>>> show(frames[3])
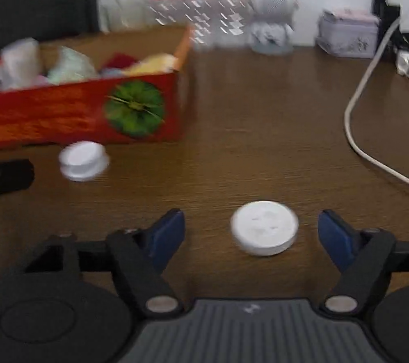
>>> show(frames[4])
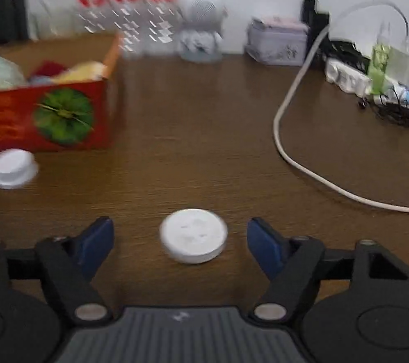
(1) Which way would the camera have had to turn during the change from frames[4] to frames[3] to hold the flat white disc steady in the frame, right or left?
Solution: Right.
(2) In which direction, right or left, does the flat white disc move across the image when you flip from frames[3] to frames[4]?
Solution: Left.
